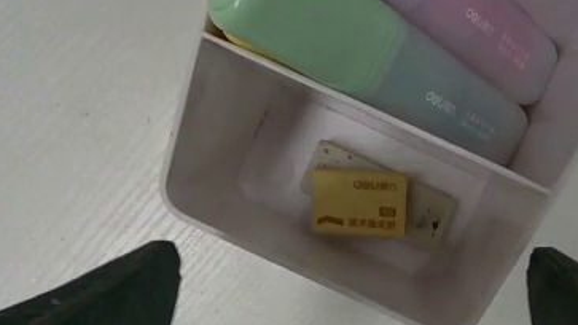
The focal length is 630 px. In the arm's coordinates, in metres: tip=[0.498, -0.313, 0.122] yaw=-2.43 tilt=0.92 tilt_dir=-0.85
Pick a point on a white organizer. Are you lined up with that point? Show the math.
White organizer: pixel (228, 161)
Where the gripper would land if lowered vertically: (359, 240)
Error right in the image ~ -0.045 m
Error up in the image ~ 0.026 m
Image right, in the arm's axes = (cos(yaw), sin(yaw)) = (cos(-2.43), sin(-2.43)) = (-0.757, -0.653)
Image up, in the arm's axes = (-sin(yaw), cos(yaw)) = (0.653, -0.757)
Move = error right * image right + error up * image up = -0.045 * (-0.757, -0.653) + 0.026 * (0.653, -0.757) = (0.051, 0.010) m
New position = tip + move = (0.498, -0.313) + (0.051, 0.010) = (0.549, -0.303) m
Length of the move = sqrt(0.051**2 + 0.010**2) = 0.052 m
Lined up (within 0.02 m)? 0.052 >= 0.02, so no
